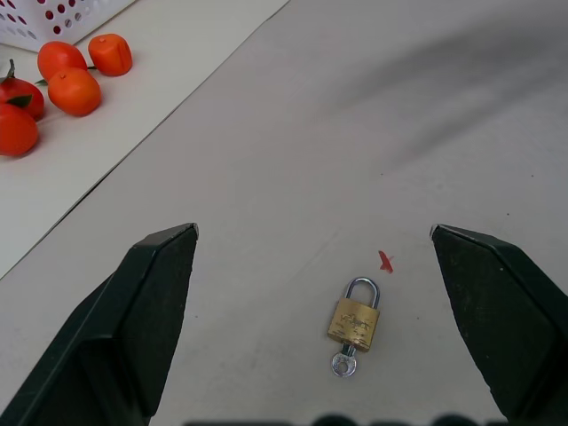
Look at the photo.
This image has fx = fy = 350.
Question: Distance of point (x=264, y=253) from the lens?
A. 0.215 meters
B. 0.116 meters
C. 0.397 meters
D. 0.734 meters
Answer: A. 0.215 meters

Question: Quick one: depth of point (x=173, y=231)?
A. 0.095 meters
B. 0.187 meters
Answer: A. 0.095 meters

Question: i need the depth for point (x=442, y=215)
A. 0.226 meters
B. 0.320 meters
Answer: A. 0.226 meters

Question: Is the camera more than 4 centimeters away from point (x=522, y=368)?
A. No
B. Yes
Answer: B. Yes

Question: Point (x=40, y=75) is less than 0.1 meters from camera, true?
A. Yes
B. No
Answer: B. No

